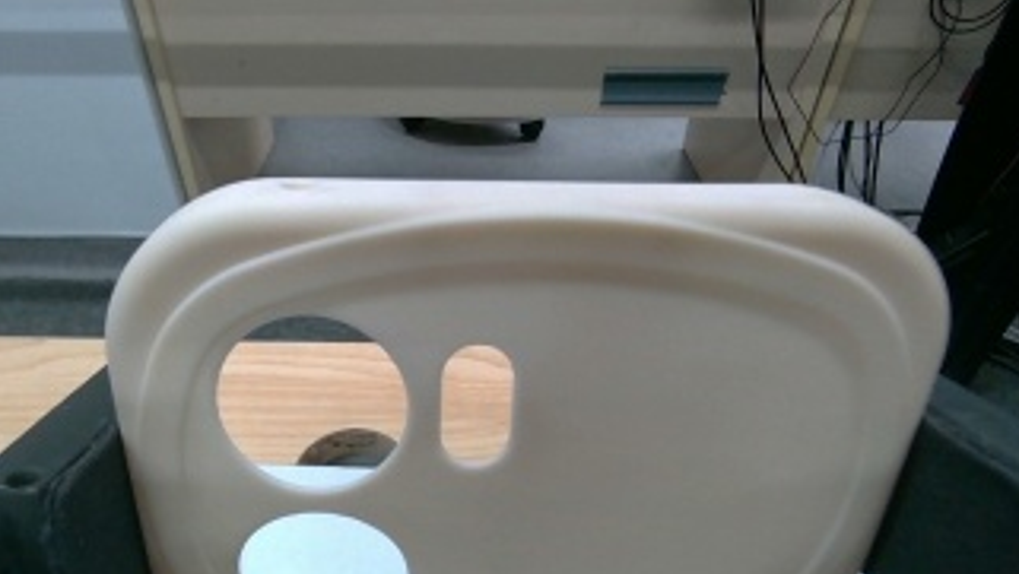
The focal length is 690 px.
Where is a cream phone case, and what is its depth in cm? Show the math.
Position in the image: (655, 423)
Opposite edges: (125, 442), (909, 442)
Span in pixels = 909 − 125 = 784 px
Actual span ≈ 8.0 cm
Distance = focal length × actual span ÷ span in pixels = 690 × 8.0 ÷ 784 = 7.0 cm
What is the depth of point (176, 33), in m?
1.201
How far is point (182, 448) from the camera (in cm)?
6.9
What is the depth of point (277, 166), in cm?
182.1
